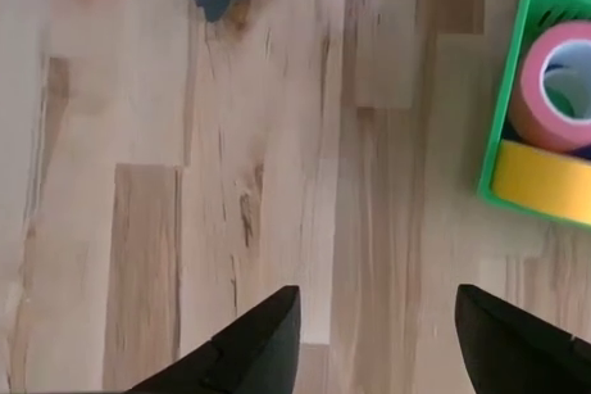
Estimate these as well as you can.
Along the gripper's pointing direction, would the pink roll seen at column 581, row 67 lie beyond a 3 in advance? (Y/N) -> Y
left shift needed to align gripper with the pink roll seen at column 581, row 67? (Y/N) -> N
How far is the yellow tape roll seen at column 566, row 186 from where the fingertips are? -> 0.111 m
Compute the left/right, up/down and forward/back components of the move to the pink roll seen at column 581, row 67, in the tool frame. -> right: 0.113 m; up: 0.060 m; forward: 0.135 m
